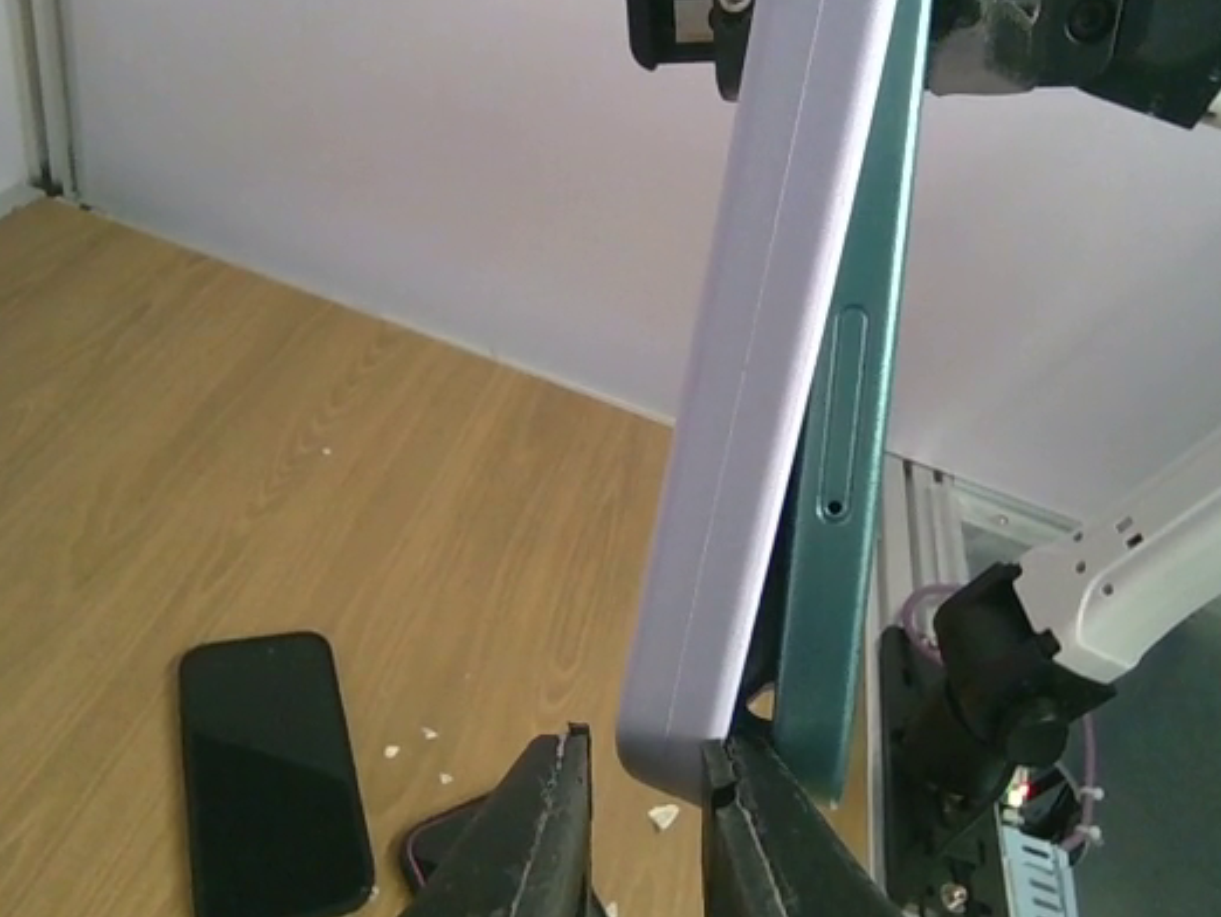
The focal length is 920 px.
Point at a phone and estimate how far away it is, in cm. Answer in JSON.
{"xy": [277, 829], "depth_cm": 42.1}
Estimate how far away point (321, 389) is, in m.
0.656
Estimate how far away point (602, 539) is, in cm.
63.4
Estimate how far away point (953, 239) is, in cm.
68.2
